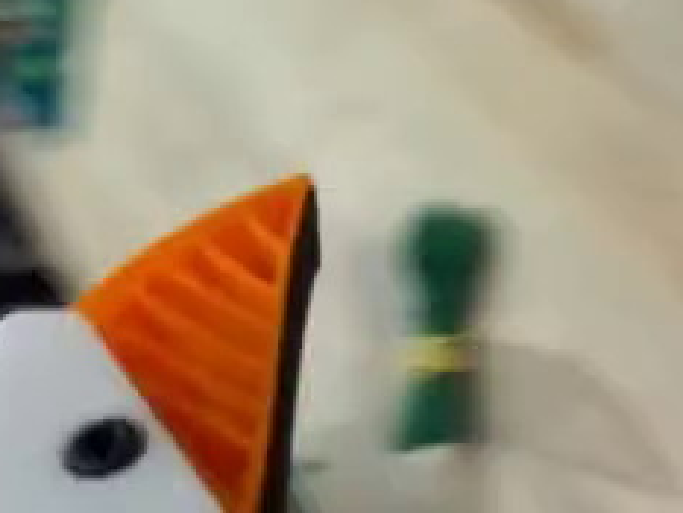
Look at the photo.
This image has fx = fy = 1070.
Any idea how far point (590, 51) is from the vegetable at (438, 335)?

142 millimetres

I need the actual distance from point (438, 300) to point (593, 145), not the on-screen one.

106 millimetres

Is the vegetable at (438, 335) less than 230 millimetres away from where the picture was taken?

no

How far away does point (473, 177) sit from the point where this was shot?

458 millimetres

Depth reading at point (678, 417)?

371 millimetres

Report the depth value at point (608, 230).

392 millimetres

